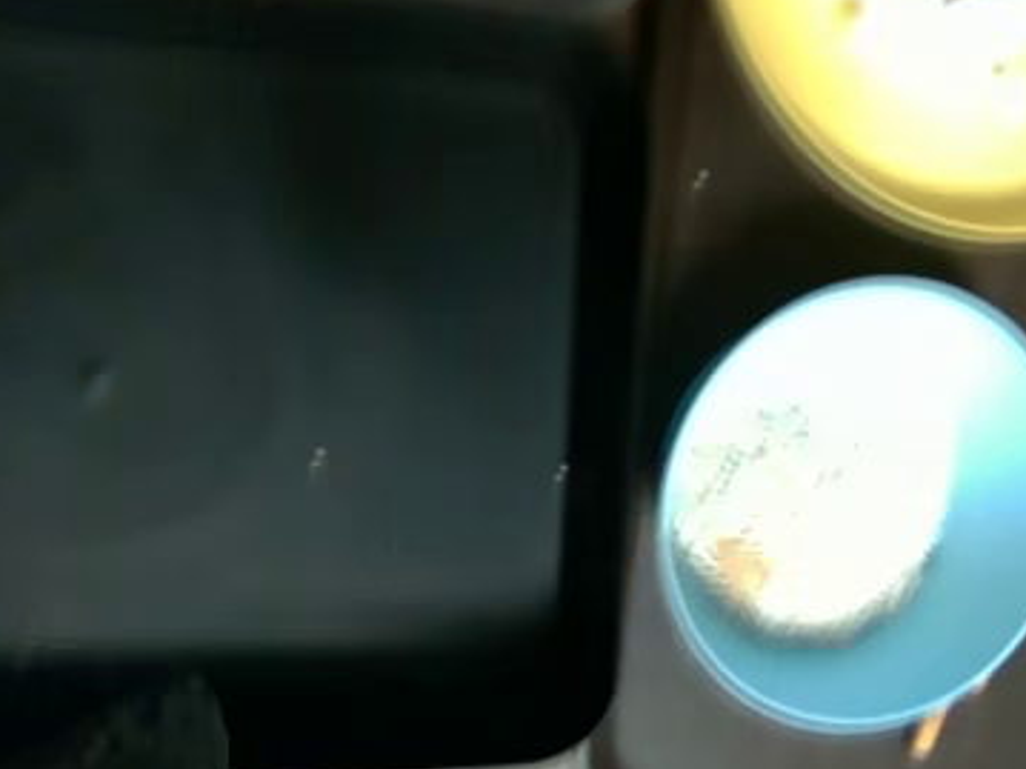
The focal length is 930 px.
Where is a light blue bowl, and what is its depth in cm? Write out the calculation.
Pixel: (864, 684)
Edges: (867, 278), (867, 730)
Span in pixels = 730 − 278 = 452 px
Physical span ≈ 12.5 cm
Distance from the camera = focal length × physical span ÷ span in pixels = 930 × 12.5 ÷ 452 = 25.7 cm
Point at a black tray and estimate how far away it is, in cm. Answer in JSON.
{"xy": [178, 230], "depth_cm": 23.6}
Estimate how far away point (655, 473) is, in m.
0.273
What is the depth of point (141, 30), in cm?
22.8
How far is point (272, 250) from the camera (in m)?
0.242
